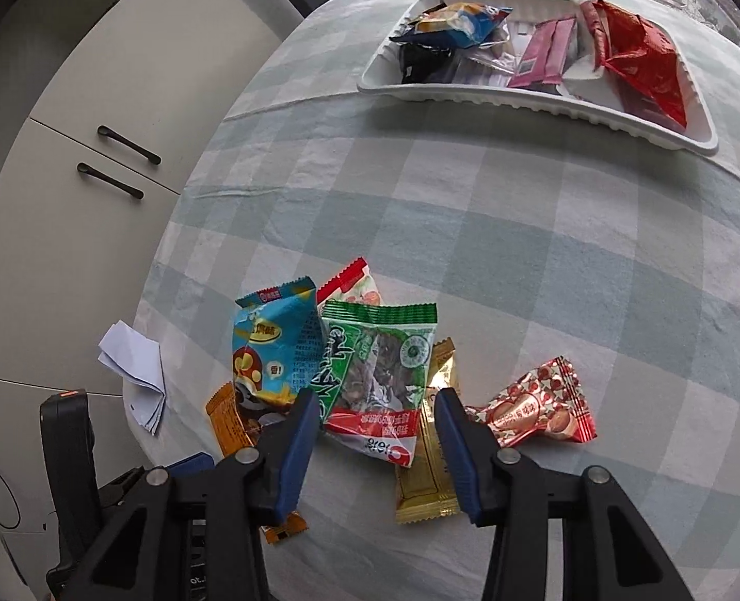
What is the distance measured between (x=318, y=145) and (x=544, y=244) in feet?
0.669

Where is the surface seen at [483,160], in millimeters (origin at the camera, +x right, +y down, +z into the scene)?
(74, -93, 186)

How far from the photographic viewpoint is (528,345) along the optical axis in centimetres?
15.0

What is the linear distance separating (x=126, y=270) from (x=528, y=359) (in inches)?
21.87

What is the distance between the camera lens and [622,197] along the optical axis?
14.0cm

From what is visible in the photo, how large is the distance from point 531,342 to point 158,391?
1.091 ft

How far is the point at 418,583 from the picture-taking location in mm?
135

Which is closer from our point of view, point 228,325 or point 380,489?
point 380,489

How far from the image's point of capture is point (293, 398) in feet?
0.558

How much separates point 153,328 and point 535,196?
39.9 cm

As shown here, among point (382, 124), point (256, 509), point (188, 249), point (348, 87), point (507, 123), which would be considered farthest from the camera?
point (188, 249)

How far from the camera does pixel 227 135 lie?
0.347 metres

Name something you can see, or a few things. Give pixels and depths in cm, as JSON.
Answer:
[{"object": "blue packet", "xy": [275, 350], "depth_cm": 17.7}, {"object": "gold packet", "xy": [428, 478], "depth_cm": 13.3}, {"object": "red-and-white packet", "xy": [532, 409], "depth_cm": 12.8}, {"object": "white tray", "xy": [539, 99], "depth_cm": 14.6}]

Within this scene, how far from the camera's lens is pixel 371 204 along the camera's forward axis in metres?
0.214

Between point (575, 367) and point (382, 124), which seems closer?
point (575, 367)

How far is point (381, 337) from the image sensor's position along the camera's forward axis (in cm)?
16.6

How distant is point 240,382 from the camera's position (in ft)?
0.559

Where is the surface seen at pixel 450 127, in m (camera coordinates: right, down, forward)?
(0.058, -0.128, 0.203)
